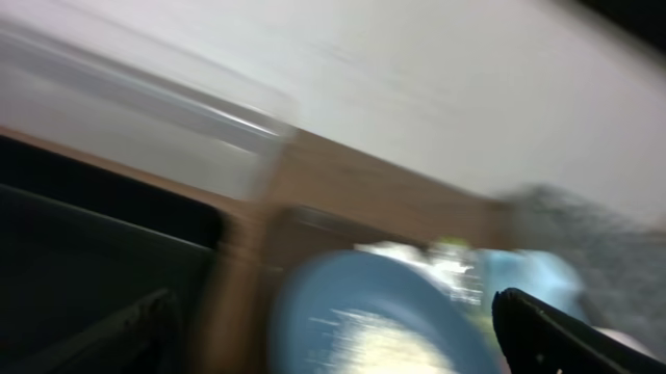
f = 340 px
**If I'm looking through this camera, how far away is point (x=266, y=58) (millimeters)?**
~543 millimeters

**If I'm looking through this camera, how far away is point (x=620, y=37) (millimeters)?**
~588 millimeters

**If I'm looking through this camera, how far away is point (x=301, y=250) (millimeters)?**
~356 millimeters

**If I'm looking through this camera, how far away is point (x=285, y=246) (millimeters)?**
~351 millimeters

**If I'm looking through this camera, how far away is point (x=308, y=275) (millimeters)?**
~293 millimeters

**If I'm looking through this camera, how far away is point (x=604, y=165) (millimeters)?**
~744 millimeters

